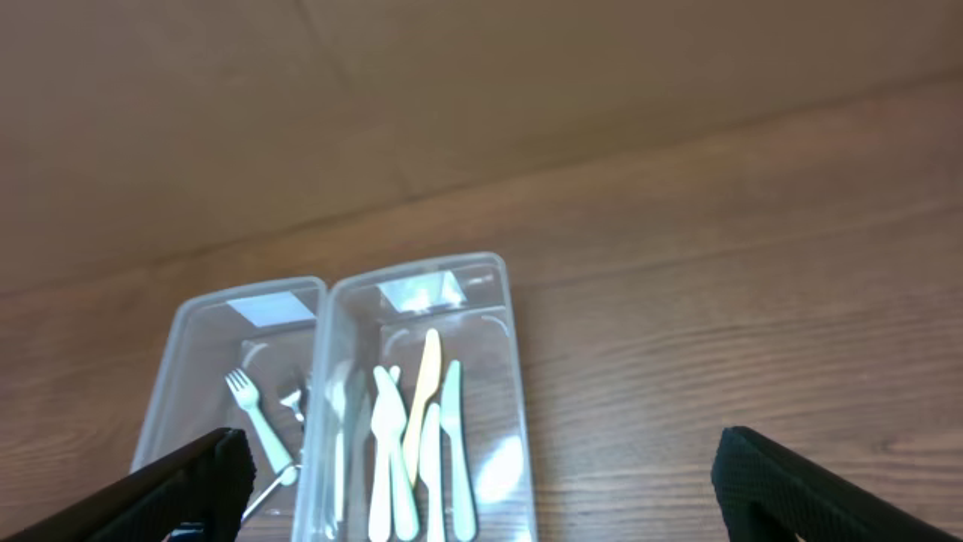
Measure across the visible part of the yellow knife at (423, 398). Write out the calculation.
Physical size ≈ 14.3 cm
Endpoints: (407, 470), (438, 335)
Size in pixels = √((438 − 407)² + (470 − 335)²) = 139 px
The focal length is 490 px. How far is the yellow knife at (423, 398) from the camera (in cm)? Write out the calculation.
Distance from the camera = focal length × physical size ÷ size in pixels = 490 × 14.3 ÷ 139 = 50.4 cm
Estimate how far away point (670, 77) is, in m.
0.530
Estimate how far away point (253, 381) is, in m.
0.591
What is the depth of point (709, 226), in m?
0.538
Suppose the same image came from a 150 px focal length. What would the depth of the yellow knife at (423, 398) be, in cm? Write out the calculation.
Distance from the camera = focal length × physical size ÷ size in pixels = 150 × 14.3 ÷ 139 = 15.4 cm
